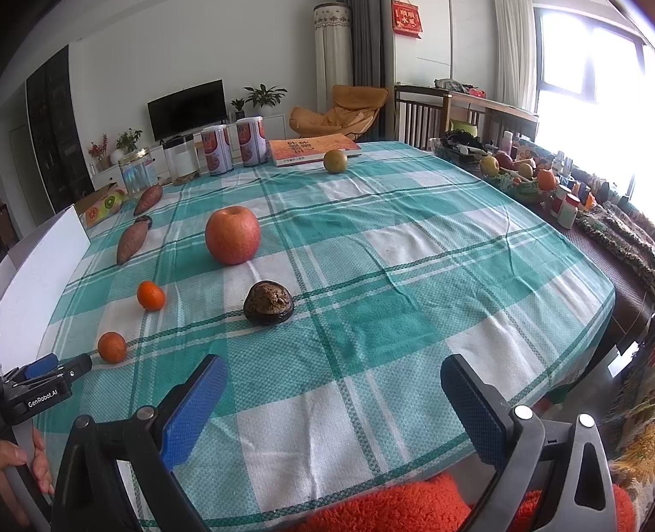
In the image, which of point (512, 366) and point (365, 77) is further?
point (365, 77)

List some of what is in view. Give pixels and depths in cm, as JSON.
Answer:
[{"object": "checked tablecloth", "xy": [414, 253], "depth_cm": 28.9}]

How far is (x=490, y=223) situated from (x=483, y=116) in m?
3.105

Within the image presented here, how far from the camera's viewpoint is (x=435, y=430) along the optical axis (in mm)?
140

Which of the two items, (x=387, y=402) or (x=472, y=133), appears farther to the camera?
(x=472, y=133)

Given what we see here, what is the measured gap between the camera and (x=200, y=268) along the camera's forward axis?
0.948 ft

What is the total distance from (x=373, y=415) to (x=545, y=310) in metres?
0.215

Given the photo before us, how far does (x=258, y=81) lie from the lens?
229.5 centimetres

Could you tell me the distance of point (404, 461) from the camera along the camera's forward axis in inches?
4.95

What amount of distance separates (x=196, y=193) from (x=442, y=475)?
0.592m

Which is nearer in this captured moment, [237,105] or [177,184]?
[177,184]

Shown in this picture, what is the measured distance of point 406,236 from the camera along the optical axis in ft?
1.042

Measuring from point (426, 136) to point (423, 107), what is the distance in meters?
0.266

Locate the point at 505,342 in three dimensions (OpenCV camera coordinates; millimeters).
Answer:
(157, 65, 185)

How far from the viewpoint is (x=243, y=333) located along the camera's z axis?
21.5 cm

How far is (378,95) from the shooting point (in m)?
1.936

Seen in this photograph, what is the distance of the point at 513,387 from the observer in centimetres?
15.3

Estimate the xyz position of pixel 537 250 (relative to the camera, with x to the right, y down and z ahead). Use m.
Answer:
(0.297, -0.028, 0.286)
